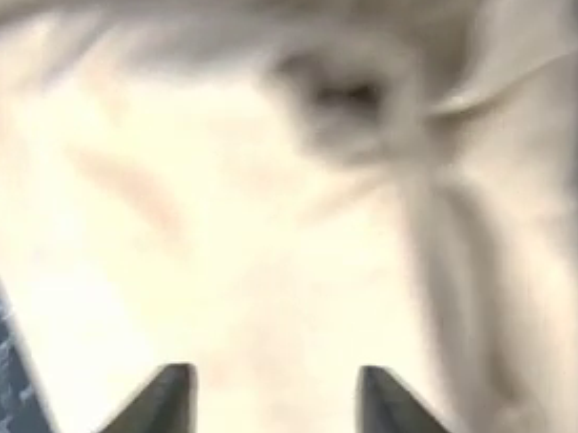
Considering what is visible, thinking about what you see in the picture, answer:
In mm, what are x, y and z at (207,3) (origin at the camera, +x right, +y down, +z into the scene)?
(-23, -59, 232)

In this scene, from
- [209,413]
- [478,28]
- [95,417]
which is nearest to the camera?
[478,28]

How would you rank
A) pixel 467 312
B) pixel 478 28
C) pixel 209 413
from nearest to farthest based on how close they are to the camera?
pixel 478 28
pixel 467 312
pixel 209 413

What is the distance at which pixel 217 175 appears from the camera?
0.24 metres

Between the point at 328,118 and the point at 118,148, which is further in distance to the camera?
the point at 118,148

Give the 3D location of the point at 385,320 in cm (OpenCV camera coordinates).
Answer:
(2.7, 2.9, 22.7)

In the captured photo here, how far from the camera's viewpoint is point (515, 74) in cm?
18.9

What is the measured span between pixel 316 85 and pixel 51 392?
210 mm

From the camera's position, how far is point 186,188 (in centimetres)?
25.1

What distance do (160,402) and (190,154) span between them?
0.14 meters

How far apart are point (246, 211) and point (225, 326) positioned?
44 millimetres

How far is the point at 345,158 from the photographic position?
209 millimetres

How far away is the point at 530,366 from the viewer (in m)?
0.21

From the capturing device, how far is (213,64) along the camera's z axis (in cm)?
21.2

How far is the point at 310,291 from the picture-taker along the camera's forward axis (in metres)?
0.24

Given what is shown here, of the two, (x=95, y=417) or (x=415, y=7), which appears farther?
(x=95, y=417)

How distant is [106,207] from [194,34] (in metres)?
0.08

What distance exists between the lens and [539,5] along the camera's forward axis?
18.3 cm

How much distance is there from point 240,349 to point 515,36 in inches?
5.17

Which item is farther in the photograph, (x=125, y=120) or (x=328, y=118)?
(x=125, y=120)

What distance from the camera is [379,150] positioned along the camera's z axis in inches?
8.08

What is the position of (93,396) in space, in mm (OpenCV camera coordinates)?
(-78, 72, 324)
